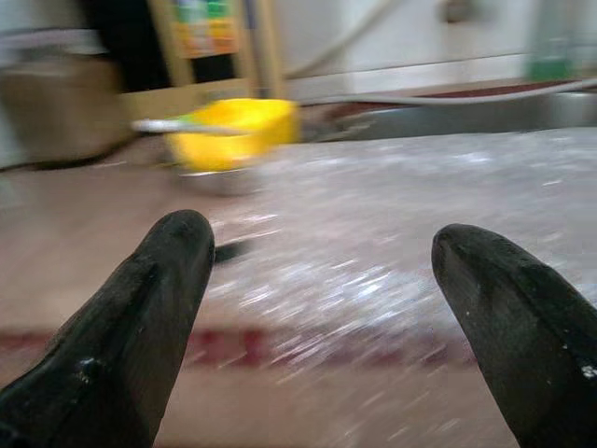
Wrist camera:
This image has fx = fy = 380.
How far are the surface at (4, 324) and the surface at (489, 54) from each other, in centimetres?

68.2 cm

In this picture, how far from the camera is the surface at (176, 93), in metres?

0.500 m

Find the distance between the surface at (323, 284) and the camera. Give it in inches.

6.4 in

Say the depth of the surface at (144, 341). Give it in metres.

0.065 m

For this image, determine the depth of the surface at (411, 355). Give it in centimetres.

14.5 cm

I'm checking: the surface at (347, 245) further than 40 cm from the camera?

nope

